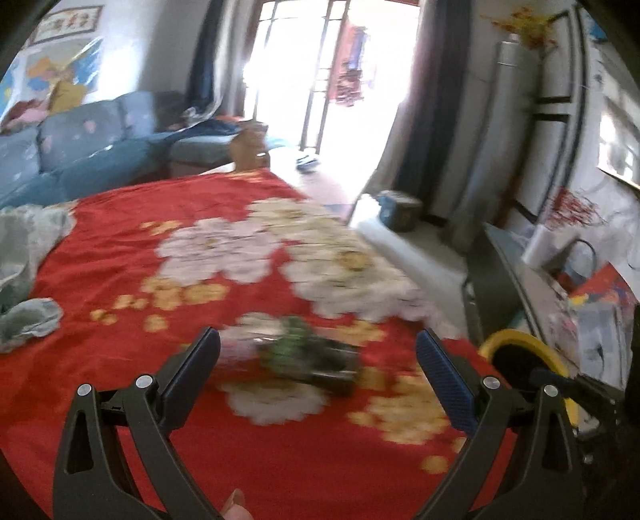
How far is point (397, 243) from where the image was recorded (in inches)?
66.15

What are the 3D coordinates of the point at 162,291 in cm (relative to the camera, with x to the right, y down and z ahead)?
(-16.6, 3.1, 22.2)

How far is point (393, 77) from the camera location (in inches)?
79.17

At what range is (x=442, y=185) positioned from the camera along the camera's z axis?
6.089ft

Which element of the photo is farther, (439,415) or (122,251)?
(122,251)

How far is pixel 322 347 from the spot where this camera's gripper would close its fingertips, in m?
0.058

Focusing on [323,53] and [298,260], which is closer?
[298,260]

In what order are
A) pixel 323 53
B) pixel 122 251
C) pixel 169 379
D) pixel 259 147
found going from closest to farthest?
pixel 169 379
pixel 122 251
pixel 259 147
pixel 323 53

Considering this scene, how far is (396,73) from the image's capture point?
1967 mm

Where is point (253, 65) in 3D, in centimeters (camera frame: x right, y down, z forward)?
(-70.8, -215.4, 196.9)

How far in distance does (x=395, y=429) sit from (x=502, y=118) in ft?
6.331

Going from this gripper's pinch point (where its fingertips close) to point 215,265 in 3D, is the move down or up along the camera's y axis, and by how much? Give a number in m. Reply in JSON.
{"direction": "up", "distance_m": 0.031}

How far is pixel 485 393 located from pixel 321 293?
21.2 cm

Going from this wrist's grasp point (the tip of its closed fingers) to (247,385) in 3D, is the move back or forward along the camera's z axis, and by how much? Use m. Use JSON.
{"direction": "forward", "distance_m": 0.037}

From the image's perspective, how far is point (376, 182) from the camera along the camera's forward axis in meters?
1.992

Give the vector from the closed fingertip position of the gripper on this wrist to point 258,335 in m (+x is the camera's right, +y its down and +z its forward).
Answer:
(-0.053, 0.030, 0.078)

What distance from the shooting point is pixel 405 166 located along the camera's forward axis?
181.8 centimetres

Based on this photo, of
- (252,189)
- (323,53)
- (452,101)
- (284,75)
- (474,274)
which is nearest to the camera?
(252,189)

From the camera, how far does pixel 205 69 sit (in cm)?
171.2

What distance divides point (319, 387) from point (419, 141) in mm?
1990

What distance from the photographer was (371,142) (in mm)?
2304

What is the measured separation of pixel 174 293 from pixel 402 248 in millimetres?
1579

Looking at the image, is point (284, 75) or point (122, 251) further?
point (284, 75)

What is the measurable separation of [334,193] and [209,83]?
2064 millimetres

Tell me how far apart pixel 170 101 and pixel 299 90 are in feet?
4.971

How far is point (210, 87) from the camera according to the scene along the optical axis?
1837mm

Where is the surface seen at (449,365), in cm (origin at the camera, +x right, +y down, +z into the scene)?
(5.0, 3.9, 7.9)
